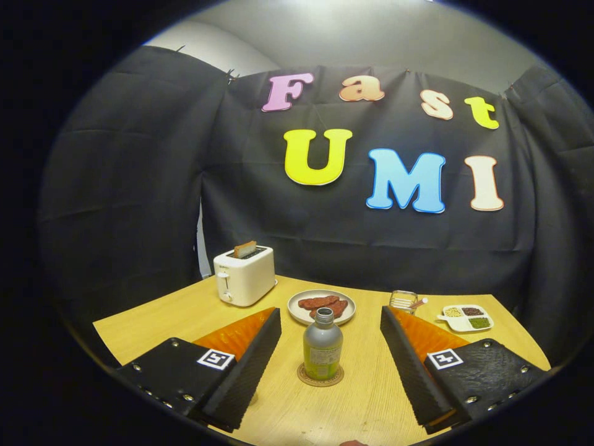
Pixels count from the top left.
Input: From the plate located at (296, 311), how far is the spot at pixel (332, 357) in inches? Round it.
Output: roughly 11 inches
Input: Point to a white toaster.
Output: (244, 275)
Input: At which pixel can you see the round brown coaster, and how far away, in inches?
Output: (337, 376), 10 inches
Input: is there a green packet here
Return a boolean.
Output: false
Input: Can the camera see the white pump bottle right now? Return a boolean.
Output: false
